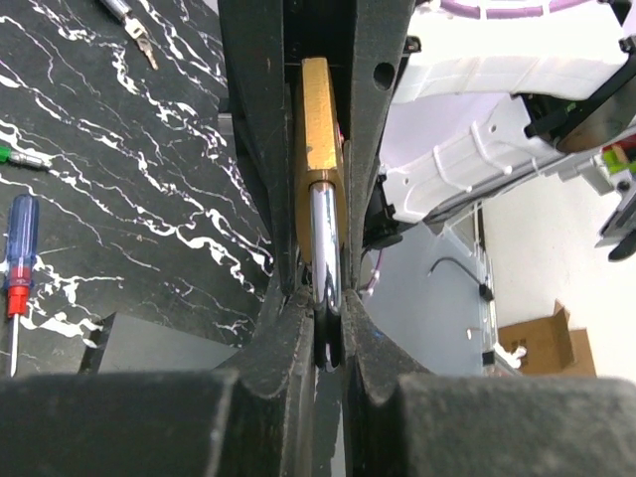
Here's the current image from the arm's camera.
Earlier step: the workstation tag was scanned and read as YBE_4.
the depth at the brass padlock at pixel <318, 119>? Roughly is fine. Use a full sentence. The brass padlock at pixel <318, 119> lies at roughly 142 mm from the camera.
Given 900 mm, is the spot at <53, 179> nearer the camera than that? yes
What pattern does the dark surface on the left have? White marble-like veins
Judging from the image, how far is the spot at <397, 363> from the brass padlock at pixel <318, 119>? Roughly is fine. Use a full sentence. The direct distance between the spot at <397, 363> and the brass padlock at pixel <318, 119> works out to 89 mm.
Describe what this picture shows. A black gripper holds a brass-coloured padlock near a dark marbled surface with a screwdriver and keys on it, while white robot arm parts and a cardboard box appear on the right.
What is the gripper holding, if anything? It is holding a brass-coloured padlock with a shiny metal shackle.
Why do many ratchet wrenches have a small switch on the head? The switch reverses the direction the ratchet drives, so it can either tighten or loosen a fastener.
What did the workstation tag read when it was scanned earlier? YBE_4
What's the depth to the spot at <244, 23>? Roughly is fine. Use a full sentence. As far as I can tell, the spot at <244, 23> is 144 mm from the camera.
